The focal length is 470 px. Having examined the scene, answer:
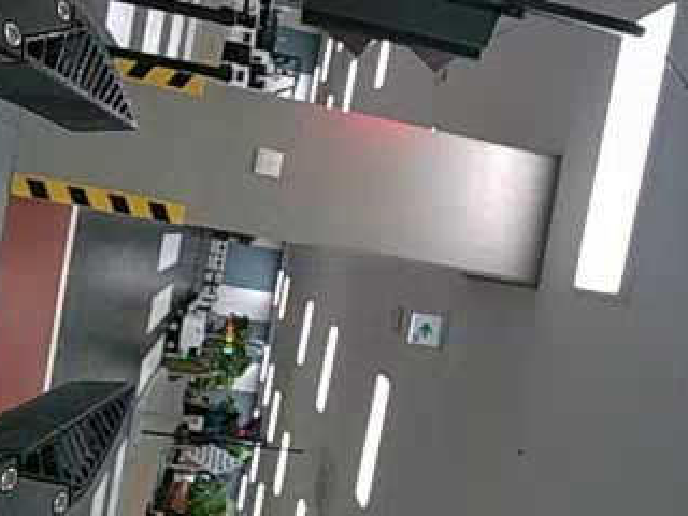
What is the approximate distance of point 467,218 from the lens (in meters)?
2.47

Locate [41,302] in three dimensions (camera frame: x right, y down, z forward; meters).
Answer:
(-1.833, 0.268, 2.663)

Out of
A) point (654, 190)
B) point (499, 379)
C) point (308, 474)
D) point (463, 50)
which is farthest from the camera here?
point (308, 474)

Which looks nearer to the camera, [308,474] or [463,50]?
[463,50]

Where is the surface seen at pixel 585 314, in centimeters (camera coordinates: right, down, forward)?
(109.8, 26.0, 222.1)

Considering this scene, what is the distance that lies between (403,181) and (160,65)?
1347 millimetres

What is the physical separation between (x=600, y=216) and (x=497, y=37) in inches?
73.79

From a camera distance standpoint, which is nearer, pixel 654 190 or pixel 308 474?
pixel 654 190

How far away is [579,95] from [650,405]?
154.6cm

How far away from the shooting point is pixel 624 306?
6.619 ft

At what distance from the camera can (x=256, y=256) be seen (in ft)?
24.97

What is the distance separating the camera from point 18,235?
257.2 centimetres

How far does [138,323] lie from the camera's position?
16.451ft

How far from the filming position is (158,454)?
686.6cm

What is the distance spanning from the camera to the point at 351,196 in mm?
2335

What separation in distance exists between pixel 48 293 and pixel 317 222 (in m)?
1.75

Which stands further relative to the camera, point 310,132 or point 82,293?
point 82,293

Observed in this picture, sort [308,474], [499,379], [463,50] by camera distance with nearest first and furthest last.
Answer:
[463,50] < [499,379] < [308,474]

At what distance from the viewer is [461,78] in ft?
12.81

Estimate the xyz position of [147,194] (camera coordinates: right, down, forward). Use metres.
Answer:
(-0.926, -0.300, 2.113)

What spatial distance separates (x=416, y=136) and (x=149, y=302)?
13.799 ft

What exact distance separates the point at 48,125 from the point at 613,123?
259.0 centimetres

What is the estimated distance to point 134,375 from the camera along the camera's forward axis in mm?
5312
